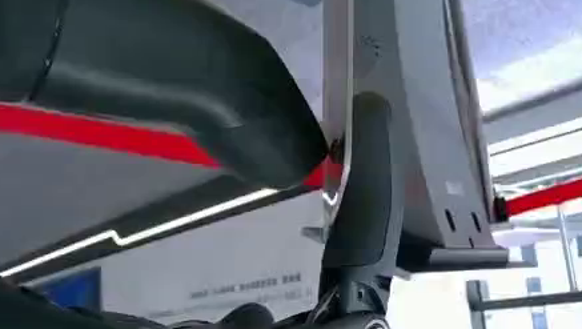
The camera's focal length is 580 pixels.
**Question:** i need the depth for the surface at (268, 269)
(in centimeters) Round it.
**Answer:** 388 centimeters

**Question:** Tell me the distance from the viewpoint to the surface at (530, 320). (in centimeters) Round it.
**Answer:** 360 centimeters

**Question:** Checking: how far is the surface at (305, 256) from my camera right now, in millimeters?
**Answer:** 3664 millimeters

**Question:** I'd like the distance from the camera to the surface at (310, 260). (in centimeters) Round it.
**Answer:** 363 centimeters

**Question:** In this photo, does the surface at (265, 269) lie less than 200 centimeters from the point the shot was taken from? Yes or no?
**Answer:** No

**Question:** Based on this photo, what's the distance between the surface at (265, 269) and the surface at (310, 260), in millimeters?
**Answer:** 424 millimeters

